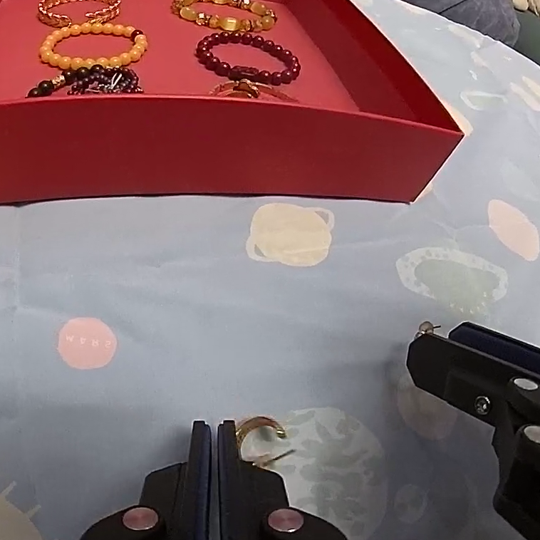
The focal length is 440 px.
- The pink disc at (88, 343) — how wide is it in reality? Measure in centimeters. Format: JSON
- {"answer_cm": 2.1}
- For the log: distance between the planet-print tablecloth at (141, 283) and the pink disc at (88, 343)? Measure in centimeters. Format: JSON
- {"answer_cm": 3.0}
